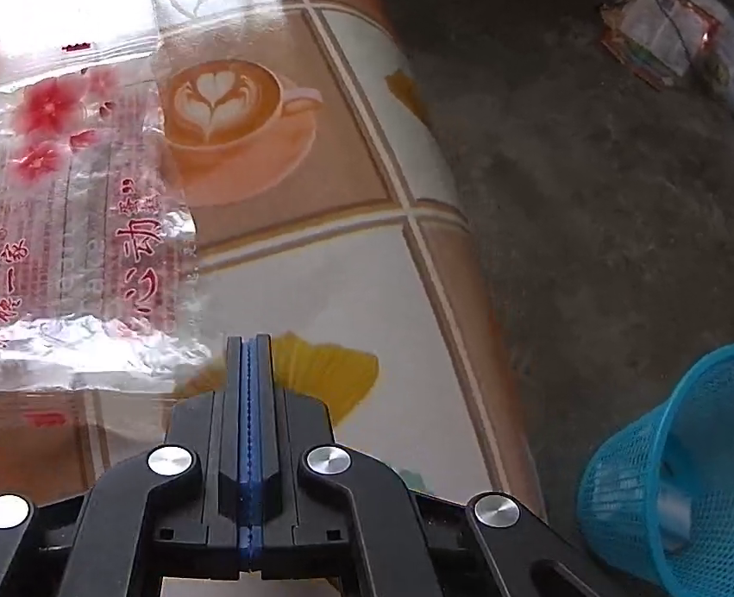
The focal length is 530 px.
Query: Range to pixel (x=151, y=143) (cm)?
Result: 15.5 centimetres
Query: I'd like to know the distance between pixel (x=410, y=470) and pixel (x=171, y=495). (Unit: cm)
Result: 6.7 centimetres
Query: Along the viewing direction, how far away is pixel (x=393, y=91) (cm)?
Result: 18.0 centimetres
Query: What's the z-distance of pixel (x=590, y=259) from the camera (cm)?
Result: 68.3 centimetres
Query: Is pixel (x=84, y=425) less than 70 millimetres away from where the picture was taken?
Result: no
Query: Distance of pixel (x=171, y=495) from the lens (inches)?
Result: 2.8 inches
